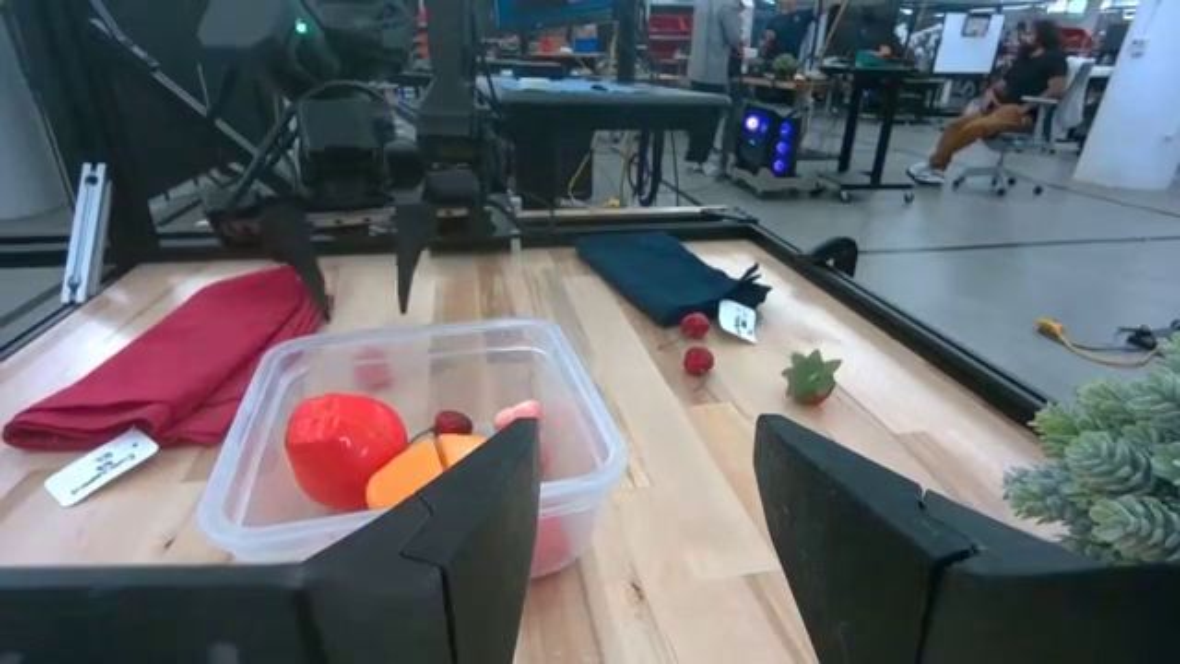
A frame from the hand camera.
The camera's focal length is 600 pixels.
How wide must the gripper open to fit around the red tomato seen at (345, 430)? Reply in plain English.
The red tomato seen at (345, 430) measures 5.2cm across.

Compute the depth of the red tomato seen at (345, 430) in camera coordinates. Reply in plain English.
The range from the camera to the red tomato seen at (345, 430) is 29.6cm.

